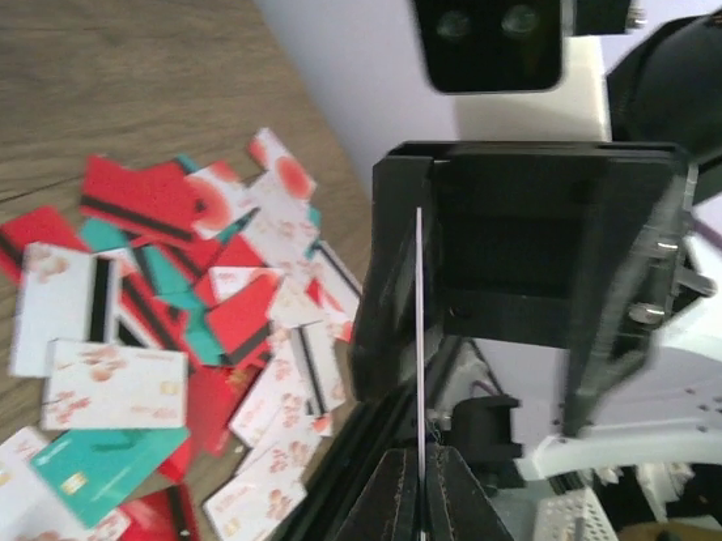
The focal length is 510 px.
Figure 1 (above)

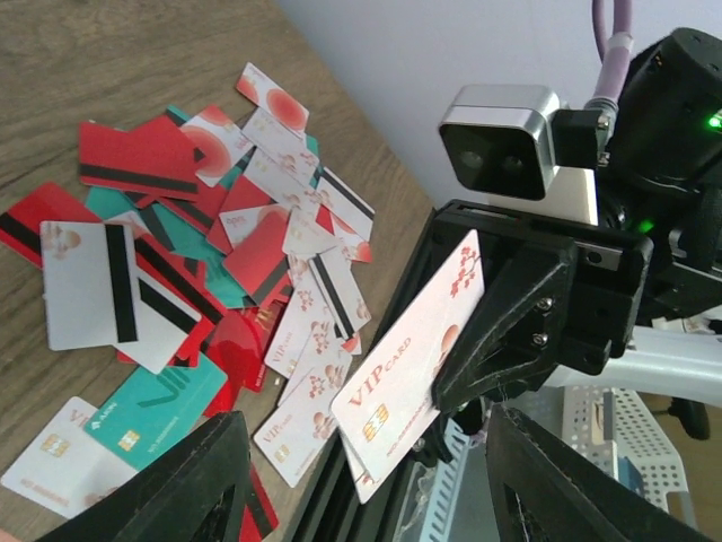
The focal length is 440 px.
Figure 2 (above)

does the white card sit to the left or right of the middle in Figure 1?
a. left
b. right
a
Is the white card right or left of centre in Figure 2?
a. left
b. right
a
